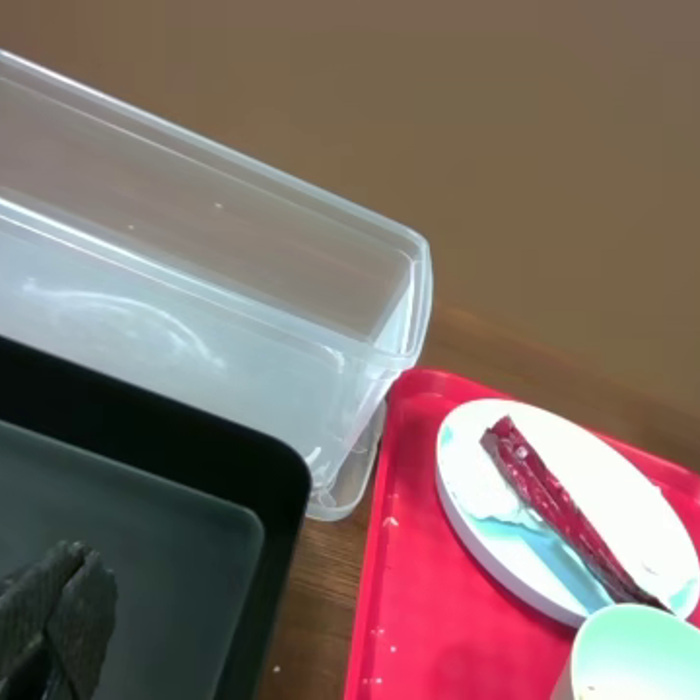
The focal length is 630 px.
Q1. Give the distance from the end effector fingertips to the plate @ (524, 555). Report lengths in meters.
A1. 0.271 m.

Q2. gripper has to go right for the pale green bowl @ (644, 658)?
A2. Yes.

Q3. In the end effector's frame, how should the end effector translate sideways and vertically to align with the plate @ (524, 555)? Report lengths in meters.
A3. Right 0.060 m and down 0.181 m.

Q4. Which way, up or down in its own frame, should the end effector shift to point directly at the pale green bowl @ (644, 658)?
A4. Down.

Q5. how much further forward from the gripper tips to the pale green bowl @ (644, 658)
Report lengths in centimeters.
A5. 13.8 cm.

